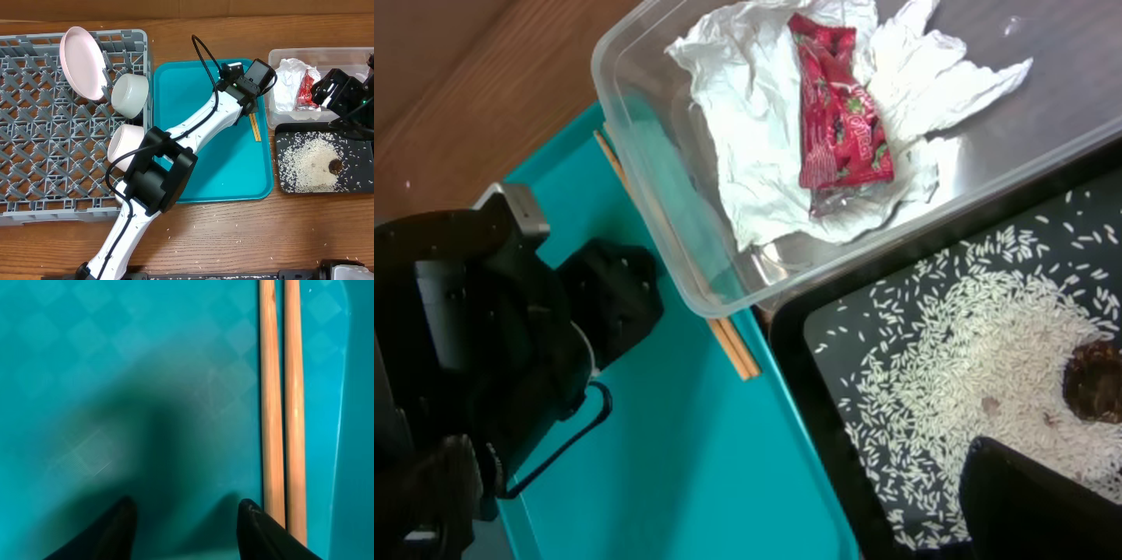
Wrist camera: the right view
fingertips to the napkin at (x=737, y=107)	1 cm right; 3 cm up; 30 cm forward
